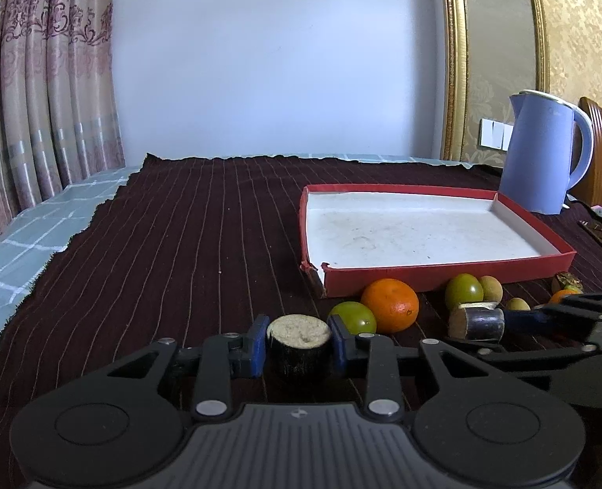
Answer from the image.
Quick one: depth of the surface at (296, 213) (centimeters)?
Somewhere near 38.6 centimeters.
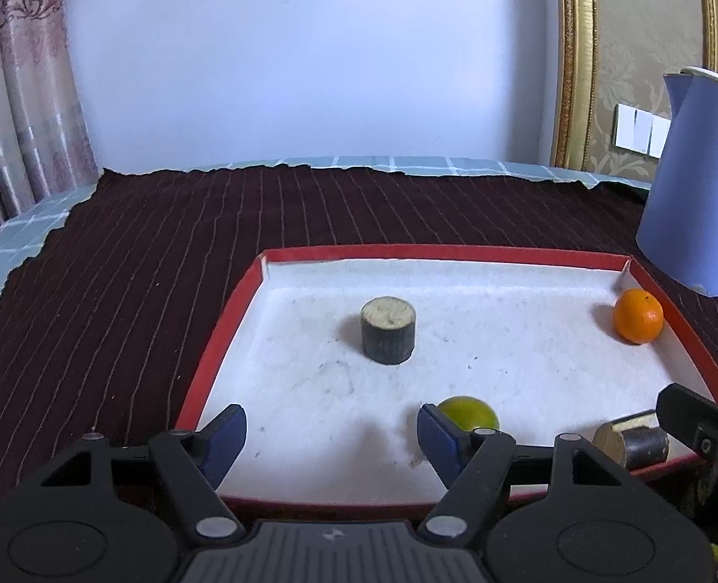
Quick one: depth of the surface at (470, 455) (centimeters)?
Somewhere near 9.5 centimeters.
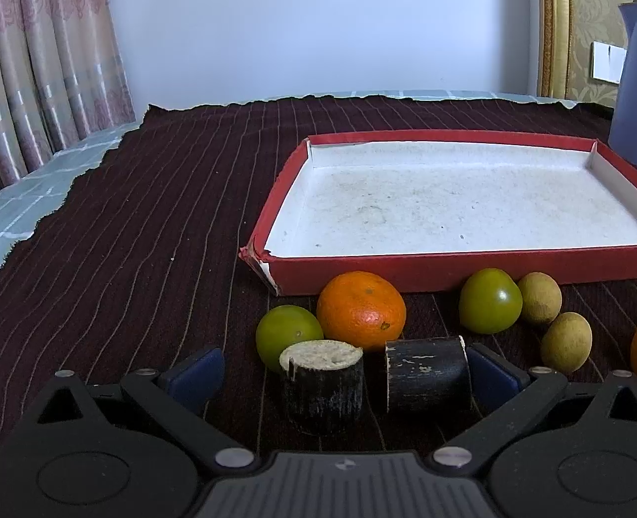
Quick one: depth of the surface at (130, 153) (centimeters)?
Somewhere near 50.9 centimeters.
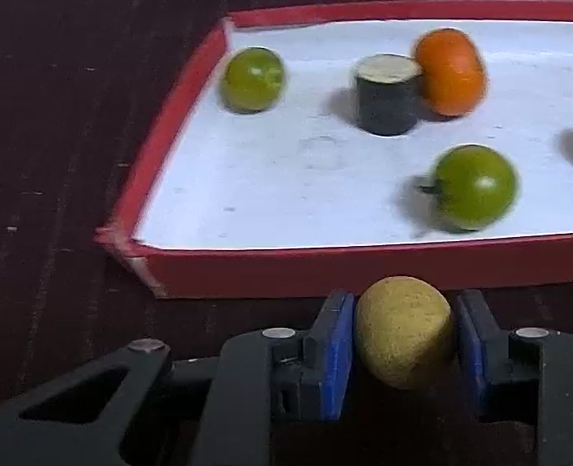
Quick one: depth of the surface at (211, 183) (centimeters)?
Somewhere near 27.8 centimeters.
